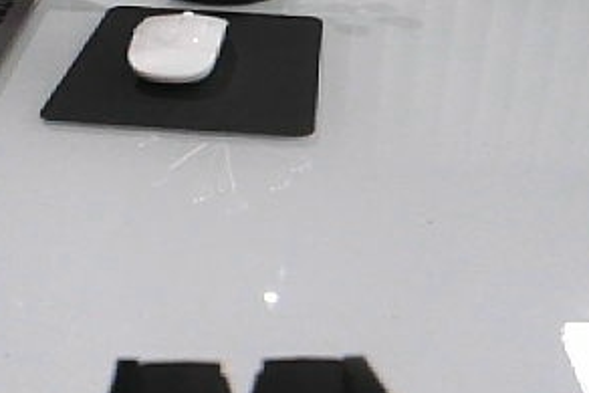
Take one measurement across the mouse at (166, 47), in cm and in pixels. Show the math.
Actual size ≈ 6.0 cm
Opposite edges: (129, 44), (221, 52)
Size in pixels = √((221 - 129)² + (52 - 44)²) = 92 px
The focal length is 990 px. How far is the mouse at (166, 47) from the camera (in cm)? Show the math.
Depth = focal length · actual size / size in pixels = 990 · 6.0 / 92 = 64.6 cm
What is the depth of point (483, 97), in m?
0.633
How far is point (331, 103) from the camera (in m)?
0.621
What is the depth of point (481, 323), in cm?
42.3
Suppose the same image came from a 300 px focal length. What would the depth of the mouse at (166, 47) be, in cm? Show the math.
Depth = focal length · actual size / size in pixels = 300 · 6.0 / 92 = 19.6 cm
